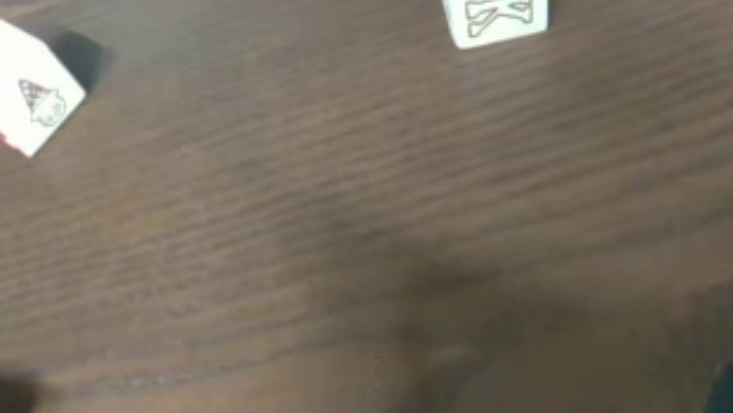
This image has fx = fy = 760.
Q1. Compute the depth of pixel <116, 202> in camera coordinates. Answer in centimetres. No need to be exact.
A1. 24cm

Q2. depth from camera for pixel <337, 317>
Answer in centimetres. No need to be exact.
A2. 21cm

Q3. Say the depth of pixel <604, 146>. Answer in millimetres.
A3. 217mm

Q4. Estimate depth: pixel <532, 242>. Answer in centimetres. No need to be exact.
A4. 21cm

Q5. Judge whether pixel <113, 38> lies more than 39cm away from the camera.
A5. no

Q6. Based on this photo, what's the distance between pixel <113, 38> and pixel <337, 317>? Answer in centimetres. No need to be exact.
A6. 14cm

